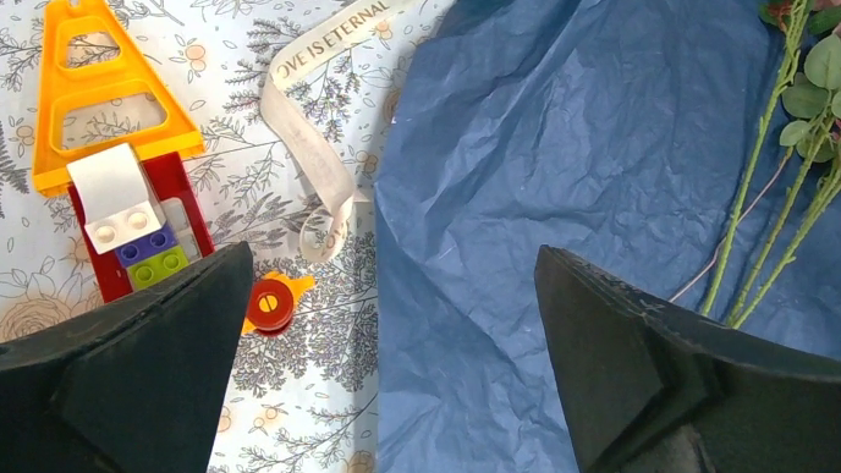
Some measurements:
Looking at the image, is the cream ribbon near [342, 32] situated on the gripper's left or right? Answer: left
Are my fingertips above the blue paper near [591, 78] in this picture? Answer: no
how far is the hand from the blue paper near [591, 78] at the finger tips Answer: 327 mm
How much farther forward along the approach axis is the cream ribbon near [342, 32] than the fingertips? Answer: 265 mm
